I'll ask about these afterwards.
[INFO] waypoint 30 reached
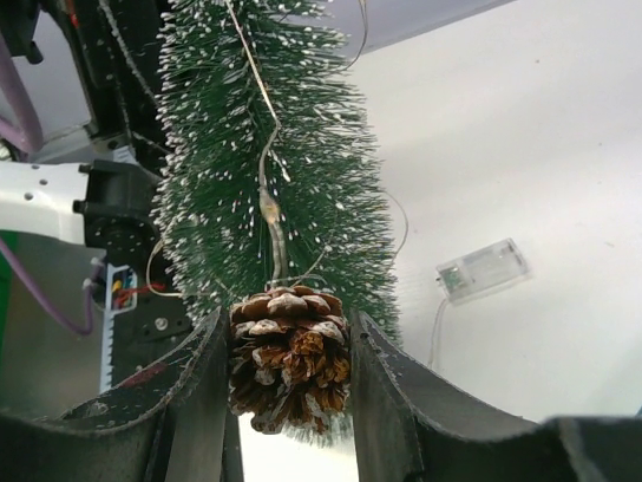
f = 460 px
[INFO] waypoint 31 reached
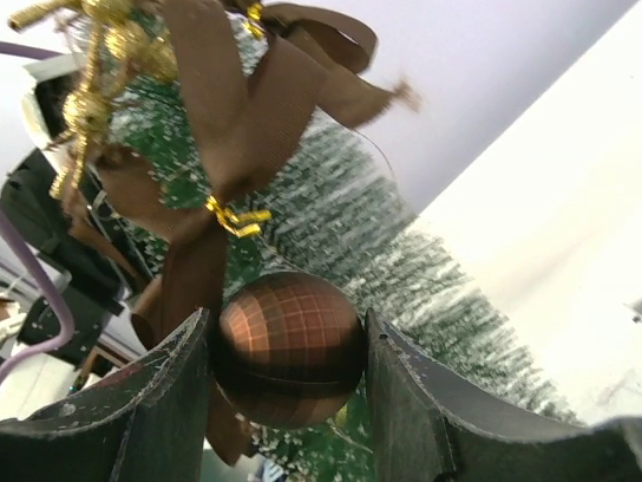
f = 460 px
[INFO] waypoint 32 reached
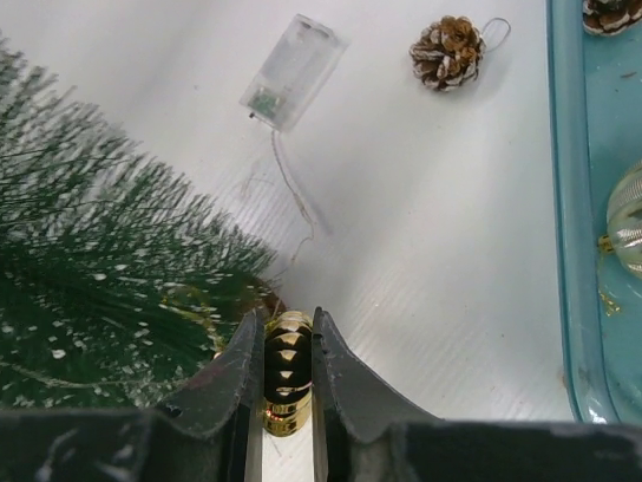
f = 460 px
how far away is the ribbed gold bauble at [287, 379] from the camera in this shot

It's roughly 129 millimetres from the lens.

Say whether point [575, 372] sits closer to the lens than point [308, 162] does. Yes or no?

yes

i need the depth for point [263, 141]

Roughly 339 millimetres from the viewpoint.

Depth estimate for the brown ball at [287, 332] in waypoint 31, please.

122 millimetres or so.

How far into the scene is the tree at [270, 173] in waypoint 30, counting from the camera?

Close to 174 millimetres.

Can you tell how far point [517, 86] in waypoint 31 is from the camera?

I'd estimate 665 millimetres.

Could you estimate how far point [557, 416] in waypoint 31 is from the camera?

It's 214 millimetres away.

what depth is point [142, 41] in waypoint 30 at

Close to 203 millimetres.

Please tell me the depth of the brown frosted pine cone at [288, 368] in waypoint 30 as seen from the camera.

It's roughly 124 millimetres from the lens.

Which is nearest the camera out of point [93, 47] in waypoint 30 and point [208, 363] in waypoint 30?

Point [208, 363] in waypoint 30.

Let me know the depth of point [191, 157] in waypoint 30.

It's 167 millimetres away.

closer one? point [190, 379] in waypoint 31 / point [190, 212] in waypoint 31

Point [190, 379] in waypoint 31 is the nearer one.

